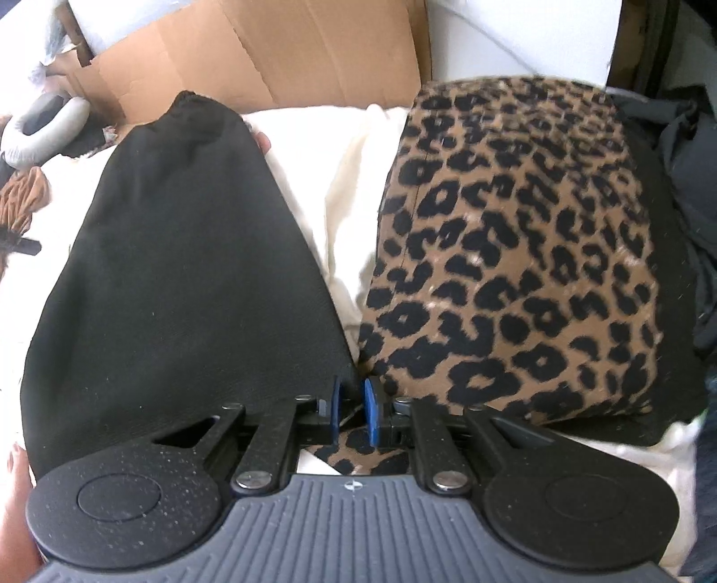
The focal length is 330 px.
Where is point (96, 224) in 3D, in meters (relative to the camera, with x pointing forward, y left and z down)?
(0.319, 0.329, -0.102)

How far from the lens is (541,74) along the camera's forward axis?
0.778 feet

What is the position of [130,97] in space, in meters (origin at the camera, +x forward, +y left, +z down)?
(0.509, 0.507, -0.466)

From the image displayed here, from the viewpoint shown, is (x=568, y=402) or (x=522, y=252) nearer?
(x=568, y=402)

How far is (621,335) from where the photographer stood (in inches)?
5.70

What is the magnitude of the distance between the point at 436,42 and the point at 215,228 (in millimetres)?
301

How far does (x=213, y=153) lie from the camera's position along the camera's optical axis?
0.35 m

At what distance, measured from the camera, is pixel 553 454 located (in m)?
0.06

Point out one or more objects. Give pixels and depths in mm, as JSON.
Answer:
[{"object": "black garment", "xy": [179, 269], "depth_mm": 273}, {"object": "folded leopard-print garment", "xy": [516, 251], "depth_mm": 162}, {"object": "cardboard box", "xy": [278, 50], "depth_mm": 318}]

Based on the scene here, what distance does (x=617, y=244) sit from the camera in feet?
0.53

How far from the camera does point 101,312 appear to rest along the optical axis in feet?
0.86

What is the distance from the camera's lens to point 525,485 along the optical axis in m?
0.05

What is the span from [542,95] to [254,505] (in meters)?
0.34

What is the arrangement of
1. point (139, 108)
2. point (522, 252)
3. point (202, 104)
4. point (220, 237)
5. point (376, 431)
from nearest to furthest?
1. point (376, 431)
2. point (522, 252)
3. point (220, 237)
4. point (202, 104)
5. point (139, 108)

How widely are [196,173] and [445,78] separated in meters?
0.31

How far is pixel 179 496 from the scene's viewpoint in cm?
4.7

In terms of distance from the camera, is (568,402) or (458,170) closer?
(568,402)

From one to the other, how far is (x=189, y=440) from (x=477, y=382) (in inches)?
4.94
